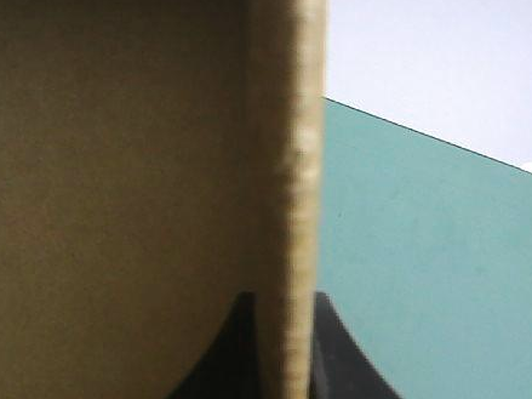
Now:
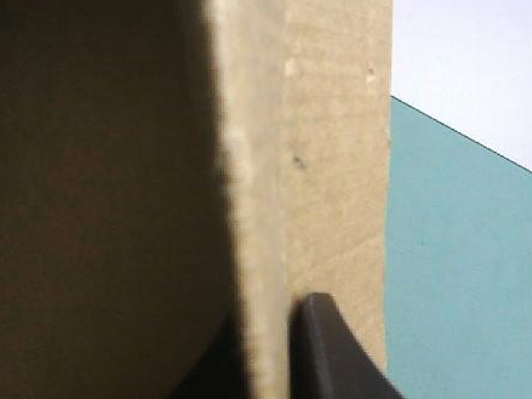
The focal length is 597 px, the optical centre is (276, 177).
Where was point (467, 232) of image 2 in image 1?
[382, 200]
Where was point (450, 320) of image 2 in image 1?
[370, 279]
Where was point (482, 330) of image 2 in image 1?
[402, 284]
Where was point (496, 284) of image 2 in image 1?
[413, 242]
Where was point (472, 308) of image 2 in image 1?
[391, 266]
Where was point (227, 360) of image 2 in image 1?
on the gripper
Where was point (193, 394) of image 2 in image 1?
on the gripper
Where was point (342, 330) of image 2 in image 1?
on the gripper
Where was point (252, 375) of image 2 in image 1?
on the gripper
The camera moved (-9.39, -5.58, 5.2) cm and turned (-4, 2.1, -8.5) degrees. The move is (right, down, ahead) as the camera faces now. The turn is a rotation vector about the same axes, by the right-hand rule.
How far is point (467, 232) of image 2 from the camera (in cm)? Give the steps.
In image 1: (382, 200)
Lens distortion: small
Corrected for the turn = (382, 200) rotated by (4, -2.1, 8.5) degrees = (358, 172)
Parallax in x = 358 - 467 = -109 px
Pixels from centre = 358 - 276 = 82 px
Depth = (focal length * move right - pixels from centre * move ahead) / parallax = (597 * (-9.39) - 82 * 5.2) / (-109) = (-5605.83 - 426.4) / (-109) = -6032.23 / (-109) = 55.3 cm
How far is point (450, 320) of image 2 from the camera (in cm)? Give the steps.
In image 1: (370, 279)
Lens distortion: small
Corrected for the turn = (370, 279) rotated by (4, -2.1, 8.5) degrees = (334, 247)
Parallax in x = 334 - 450 = -116 px
Pixels from centre = 334 - 276 = 58 px
Depth = (focal length * move right - pixels from centre * move ahead) / parallax = (597 * (-9.39) - 58 * 5.2) / (-116) = (-5605.83 - 301.6) / (-116) = -5907.43 / (-116) = 50.9 cm
